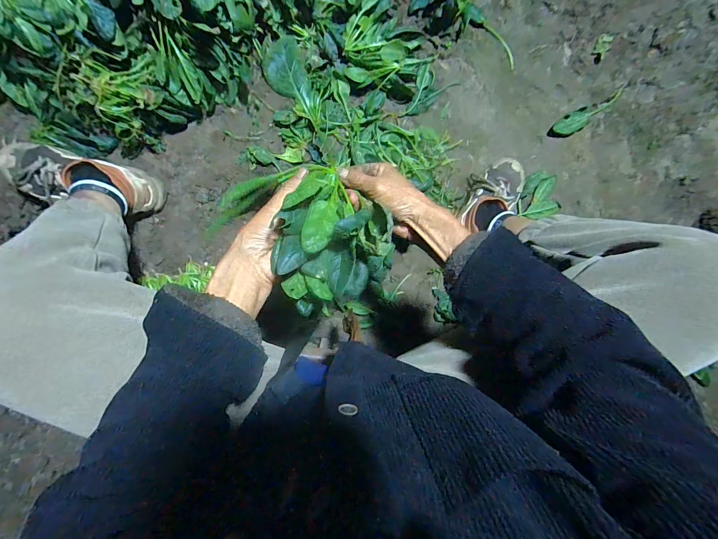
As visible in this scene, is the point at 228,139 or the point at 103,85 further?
the point at 228,139

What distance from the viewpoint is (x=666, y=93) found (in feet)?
2.505

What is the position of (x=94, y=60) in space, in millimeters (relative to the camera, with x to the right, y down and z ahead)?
(-461, -365, 566)

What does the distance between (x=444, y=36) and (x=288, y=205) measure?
2.181ft

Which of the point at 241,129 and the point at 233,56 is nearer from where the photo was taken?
the point at 233,56

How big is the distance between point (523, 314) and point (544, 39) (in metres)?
0.775

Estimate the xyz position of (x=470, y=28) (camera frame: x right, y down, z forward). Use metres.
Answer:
(0.261, -0.562, 0.759)

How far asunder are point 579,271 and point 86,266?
1.796 ft

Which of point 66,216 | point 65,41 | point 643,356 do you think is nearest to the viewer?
point 643,356

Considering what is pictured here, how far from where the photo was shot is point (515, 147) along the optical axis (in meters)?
0.768

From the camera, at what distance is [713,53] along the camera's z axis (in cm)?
77.3

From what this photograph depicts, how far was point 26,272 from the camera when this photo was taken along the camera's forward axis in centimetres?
29.1

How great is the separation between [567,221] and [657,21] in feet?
2.336

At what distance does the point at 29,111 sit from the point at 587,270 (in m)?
0.982

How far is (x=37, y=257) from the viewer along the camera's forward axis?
314 millimetres

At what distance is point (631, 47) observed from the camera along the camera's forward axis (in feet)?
2.478

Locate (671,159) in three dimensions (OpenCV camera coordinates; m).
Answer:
(0.753, -0.264, 0.781)

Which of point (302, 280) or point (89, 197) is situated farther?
point (89, 197)

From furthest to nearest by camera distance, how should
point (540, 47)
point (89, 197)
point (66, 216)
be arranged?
1. point (540, 47)
2. point (89, 197)
3. point (66, 216)

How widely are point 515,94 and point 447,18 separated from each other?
0.767 feet

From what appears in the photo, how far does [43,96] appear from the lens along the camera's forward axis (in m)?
0.592

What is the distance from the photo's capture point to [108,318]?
12.35 inches

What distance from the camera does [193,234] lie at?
0.675 meters
